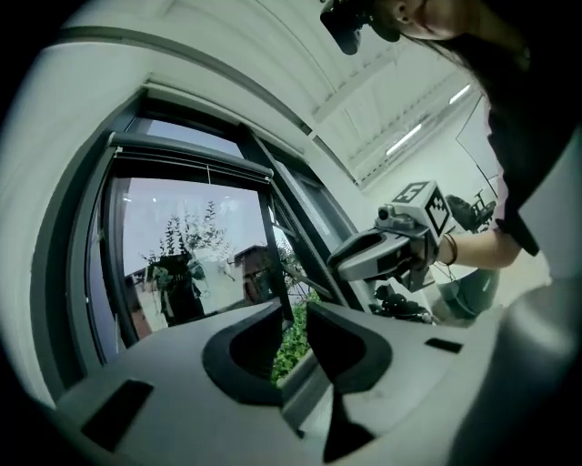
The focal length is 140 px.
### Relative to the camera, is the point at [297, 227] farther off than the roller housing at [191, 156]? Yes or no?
yes

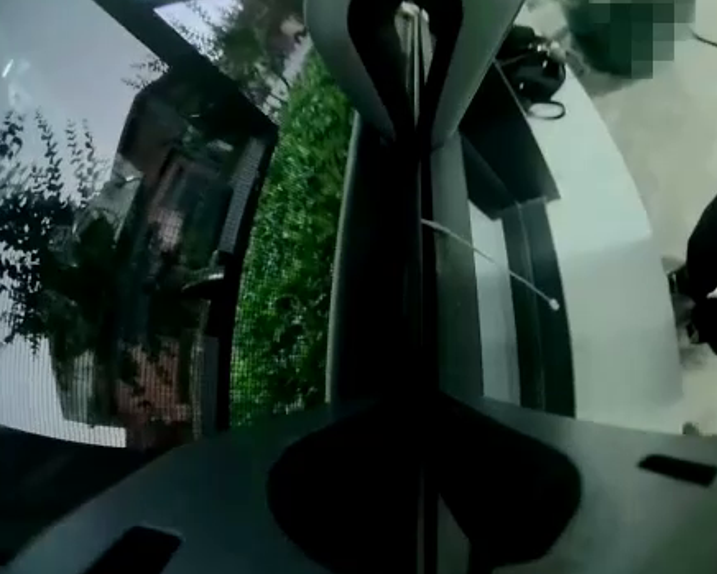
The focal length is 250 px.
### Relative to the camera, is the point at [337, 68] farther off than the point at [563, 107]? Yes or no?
no

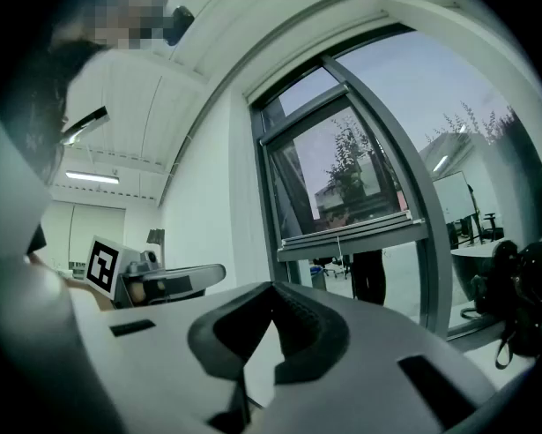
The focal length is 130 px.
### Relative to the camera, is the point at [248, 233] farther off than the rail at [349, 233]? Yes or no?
yes

